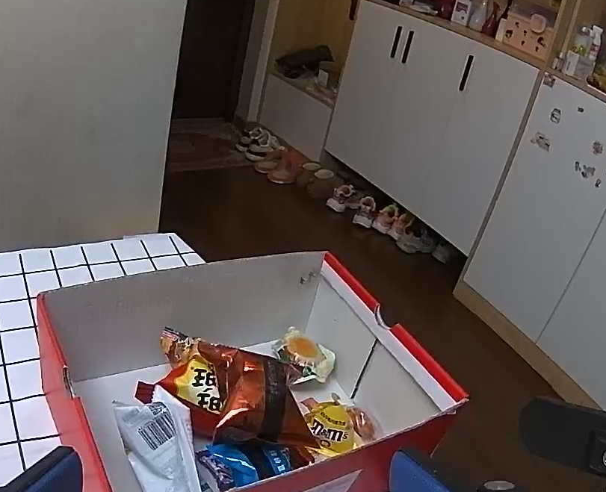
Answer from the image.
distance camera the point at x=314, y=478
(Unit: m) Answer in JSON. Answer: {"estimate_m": 0.335}
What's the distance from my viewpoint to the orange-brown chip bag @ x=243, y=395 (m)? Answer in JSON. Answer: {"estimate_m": 0.369}
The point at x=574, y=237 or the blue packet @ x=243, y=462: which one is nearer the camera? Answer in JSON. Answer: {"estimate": "blue packet @ x=243, y=462"}
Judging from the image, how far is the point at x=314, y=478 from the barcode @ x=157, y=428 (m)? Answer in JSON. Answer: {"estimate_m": 0.119}
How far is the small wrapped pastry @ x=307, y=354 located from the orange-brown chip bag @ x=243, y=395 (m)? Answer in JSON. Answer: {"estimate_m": 0.160}
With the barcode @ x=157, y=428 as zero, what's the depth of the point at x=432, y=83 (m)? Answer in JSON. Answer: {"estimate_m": 1.780}
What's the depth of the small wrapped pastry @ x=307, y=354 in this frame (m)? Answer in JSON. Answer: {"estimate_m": 0.522}
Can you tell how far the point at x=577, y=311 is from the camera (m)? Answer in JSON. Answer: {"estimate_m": 1.742}
